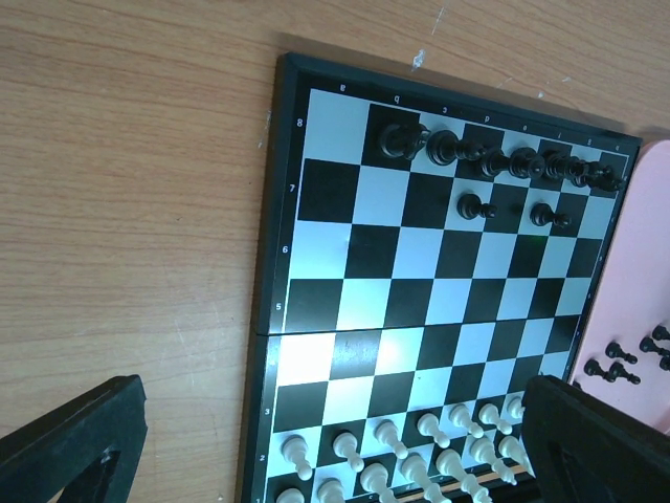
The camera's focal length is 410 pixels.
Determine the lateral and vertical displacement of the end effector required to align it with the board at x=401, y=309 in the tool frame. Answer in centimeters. Aligning the claw with the board at x=401, y=309 in the end effector's frame takes 4.2 centimeters right and 6.7 centimeters down.
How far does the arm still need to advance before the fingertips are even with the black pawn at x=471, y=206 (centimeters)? Roughly 16.3 centimeters.
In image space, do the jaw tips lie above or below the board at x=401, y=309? The jaw tips appear below the board at x=401, y=309 in the photo.
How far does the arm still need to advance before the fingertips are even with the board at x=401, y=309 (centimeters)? Roughly 14.4 centimeters.
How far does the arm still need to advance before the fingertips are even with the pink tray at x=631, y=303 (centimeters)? Roughly 25.7 centimeters.
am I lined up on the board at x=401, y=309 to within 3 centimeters No
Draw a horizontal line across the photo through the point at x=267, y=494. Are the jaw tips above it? Yes.
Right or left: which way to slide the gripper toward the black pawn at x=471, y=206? I'm going with right.
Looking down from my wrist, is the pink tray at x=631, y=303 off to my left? No
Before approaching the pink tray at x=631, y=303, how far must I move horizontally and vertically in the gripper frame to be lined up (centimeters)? The gripper should go 28.2 centimeters right and 13.2 centimeters down.
